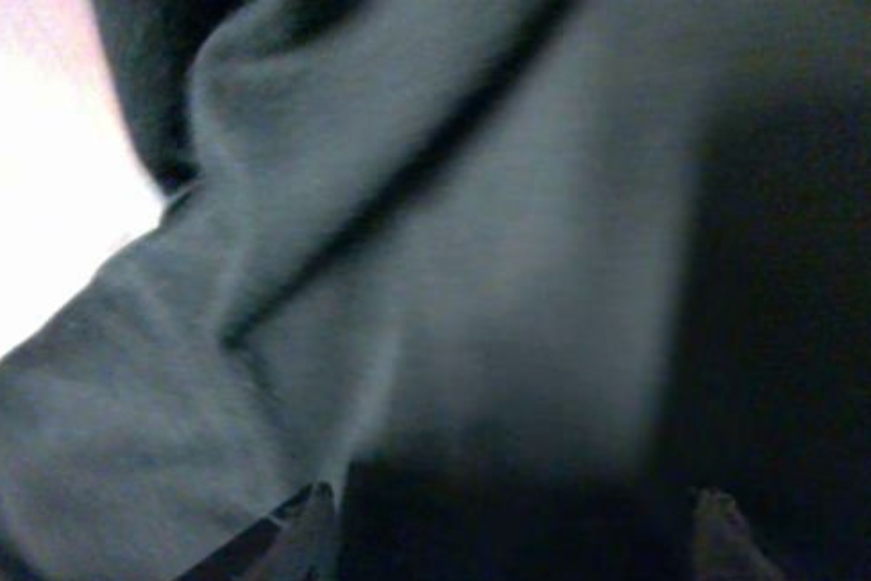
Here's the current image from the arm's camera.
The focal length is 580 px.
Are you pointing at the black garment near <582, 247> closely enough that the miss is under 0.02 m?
no
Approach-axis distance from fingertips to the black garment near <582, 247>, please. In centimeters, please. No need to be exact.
3 cm
